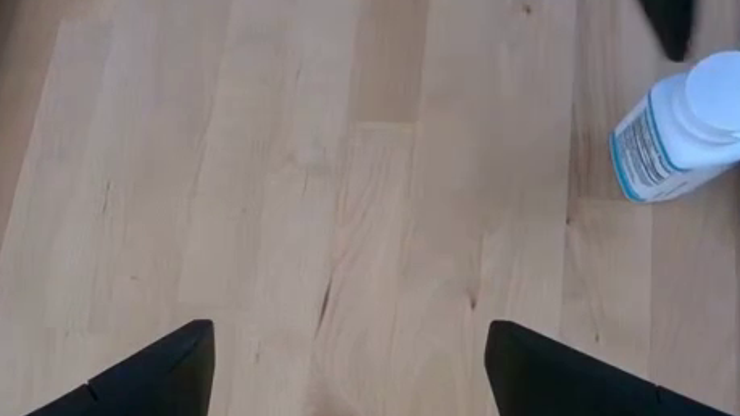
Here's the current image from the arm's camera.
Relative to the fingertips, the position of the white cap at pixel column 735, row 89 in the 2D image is higher.
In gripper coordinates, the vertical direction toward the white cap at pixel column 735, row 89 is up.
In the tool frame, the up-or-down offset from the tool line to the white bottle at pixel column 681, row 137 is 27 millimeters up.
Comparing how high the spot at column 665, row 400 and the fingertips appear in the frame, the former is lower.
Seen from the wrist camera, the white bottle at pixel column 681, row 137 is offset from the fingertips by 172 millimeters to the right.
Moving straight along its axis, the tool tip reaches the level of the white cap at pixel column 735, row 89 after 145 millimeters.
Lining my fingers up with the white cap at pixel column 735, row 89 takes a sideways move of 182 millimeters to the right.
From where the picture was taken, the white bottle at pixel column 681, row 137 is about 248 millimeters away.
